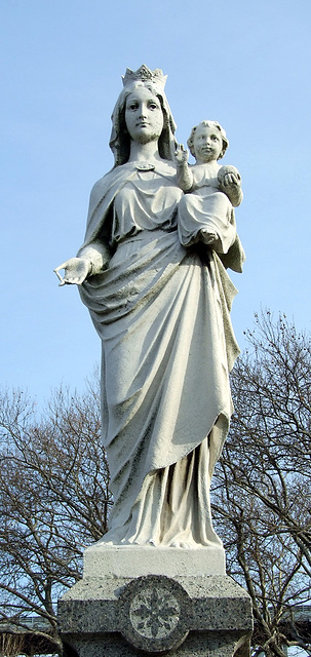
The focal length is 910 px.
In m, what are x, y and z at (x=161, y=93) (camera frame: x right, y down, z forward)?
(0.05, -1.81, 7.02)

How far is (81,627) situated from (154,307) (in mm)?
2151

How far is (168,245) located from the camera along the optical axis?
631cm

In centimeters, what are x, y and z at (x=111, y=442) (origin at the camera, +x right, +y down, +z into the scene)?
(-28, 74, 584)

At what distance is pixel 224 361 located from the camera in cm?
592

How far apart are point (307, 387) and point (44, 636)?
7.84m

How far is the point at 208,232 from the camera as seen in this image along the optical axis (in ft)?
19.9

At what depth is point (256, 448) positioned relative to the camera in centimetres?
1938

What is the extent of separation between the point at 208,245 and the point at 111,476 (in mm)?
1714

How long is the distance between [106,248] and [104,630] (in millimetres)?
2836

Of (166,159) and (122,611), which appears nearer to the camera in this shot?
(122,611)

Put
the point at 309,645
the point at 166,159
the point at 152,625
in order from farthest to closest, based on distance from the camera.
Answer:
the point at 309,645
the point at 166,159
the point at 152,625

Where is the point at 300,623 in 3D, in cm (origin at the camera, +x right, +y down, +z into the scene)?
(312, 636, 1956)

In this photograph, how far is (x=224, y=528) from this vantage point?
62.0 feet

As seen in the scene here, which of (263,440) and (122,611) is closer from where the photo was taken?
(122,611)

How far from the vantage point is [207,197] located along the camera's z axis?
6.44 metres

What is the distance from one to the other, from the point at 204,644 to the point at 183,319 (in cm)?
205

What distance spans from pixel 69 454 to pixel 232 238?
16377 mm

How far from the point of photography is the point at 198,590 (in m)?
5.05

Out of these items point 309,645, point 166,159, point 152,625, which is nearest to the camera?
point 152,625

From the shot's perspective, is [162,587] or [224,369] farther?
[224,369]

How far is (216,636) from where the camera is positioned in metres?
4.96

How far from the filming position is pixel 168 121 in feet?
23.2
